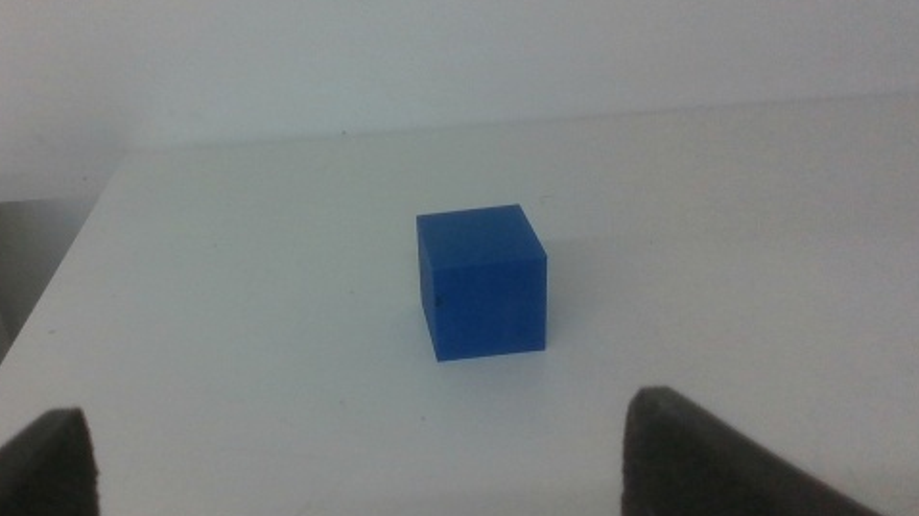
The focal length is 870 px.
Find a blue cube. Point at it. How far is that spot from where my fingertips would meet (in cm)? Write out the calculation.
Where the fingertips would meet: pixel (376, 452), depth ≈ 11.9 cm
Blue cube: pixel (484, 284), depth ≈ 37.8 cm
Ahead = object depth - fingertip depth = 37.8 - 11.9 = 25.9 cm
Right of the fingertips ≈ 5.5 cm
Down from the fingertips ≈ -1.1 cm
Straight-line distance = √(ahead² + right² + down²) = √(25.9² + 5.5² + (-1.1)²) = 26.5 cm
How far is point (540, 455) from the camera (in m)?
0.343
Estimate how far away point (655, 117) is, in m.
0.617
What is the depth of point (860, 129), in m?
0.564
